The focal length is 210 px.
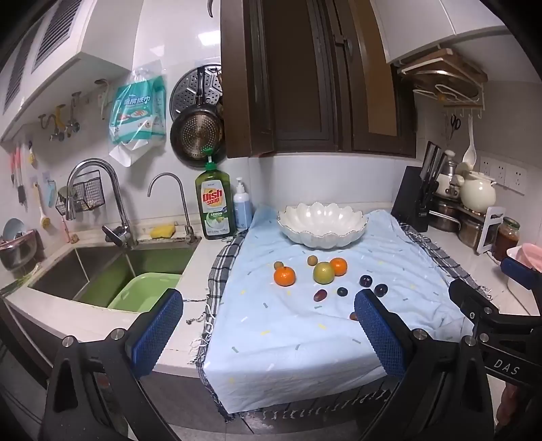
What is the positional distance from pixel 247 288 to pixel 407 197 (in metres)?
0.65

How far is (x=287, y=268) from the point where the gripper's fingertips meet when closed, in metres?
0.32

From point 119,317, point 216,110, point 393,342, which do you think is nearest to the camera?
point 393,342

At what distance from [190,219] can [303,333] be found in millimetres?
582

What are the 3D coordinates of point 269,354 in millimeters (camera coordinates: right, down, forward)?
(1, 187, 276)

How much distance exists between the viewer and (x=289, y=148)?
2.688ft

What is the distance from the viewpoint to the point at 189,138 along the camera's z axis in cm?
61.4

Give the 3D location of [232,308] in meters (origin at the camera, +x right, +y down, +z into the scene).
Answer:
(-0.068, 0.149, 0.377)

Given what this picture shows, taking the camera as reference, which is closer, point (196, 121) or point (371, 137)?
point (196, 121)

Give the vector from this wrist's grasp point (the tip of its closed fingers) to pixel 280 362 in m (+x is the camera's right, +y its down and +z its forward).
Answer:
(0.018, 0.160, 0.134)

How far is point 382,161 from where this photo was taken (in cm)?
71.4

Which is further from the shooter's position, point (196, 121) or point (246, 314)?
point (196, 121)

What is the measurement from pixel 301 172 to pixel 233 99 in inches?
15.95

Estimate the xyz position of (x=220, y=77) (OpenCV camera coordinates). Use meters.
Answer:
(-0.165, -0.519, 0.555)

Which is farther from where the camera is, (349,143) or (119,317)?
(349,143)

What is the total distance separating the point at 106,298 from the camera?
1.756 feet

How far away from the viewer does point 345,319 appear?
323 mm

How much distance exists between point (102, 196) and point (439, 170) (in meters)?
1.34

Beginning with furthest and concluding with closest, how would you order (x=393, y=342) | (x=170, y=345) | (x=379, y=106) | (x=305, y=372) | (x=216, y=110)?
(x=379, y=106)
(x=216, y=110)
(x=170, y=345)
(x=305, y=372)
(x=393, y=342)

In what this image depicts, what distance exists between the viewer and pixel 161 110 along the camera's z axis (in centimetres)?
58.9

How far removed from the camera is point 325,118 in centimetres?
78.2

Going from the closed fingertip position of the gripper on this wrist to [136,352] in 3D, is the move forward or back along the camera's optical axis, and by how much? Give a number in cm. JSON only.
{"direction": "back", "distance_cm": 7.1}

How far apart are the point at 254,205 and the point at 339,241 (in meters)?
0.36

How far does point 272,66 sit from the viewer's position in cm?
68.3

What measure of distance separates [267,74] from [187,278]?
679mm

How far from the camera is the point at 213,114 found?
58.7cm

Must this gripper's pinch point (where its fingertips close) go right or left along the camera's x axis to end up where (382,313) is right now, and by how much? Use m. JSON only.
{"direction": "right", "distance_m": 0.055}
